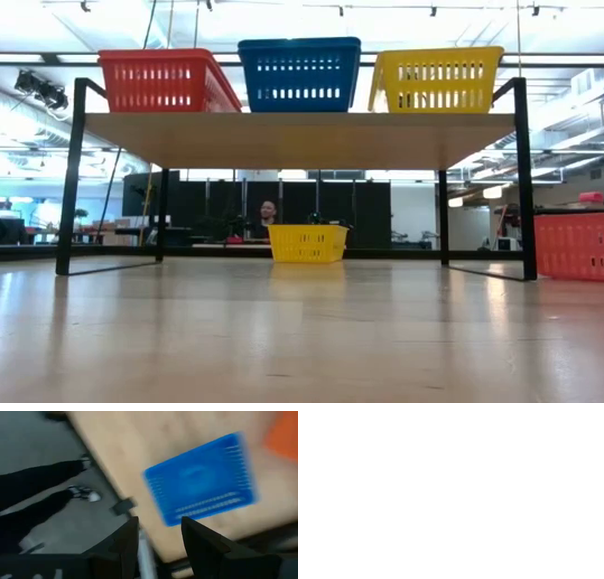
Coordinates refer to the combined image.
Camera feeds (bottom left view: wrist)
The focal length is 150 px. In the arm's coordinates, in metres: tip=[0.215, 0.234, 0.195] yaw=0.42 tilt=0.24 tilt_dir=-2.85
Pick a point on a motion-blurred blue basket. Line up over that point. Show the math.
Motion-blurred blue basket: at (201, 478)
Where the gripper would land: (178, 472)
Offset right in the image ≈ 0.044 m
Offset up in the image ≈ -0.009 m
Image right, in the arm's axes = (cos(yaw), sin(yaw)) = (cos(0.42), sin(0.42)) = (0.913, 0.408)
Image up, in the arm's axes = (-sin(yaw), cos(yaw)) = (-0.408, 0.913)
Move = offset right · image right + offset up · image up = 0.044 · (0.913, 0.408) + (-0.009) · (-0.408, 0.913) = (0.044, 0.010) m
Goal = tip + move = (0.215, 0.234) + (0.044, 0.010) = (0.259, 0.244) m
Distance to move = √(0.044² + 0.010²) = 0.045 m
Lined up before the move (within 0.02 m)? 0.045 ≥ 0.02, so no
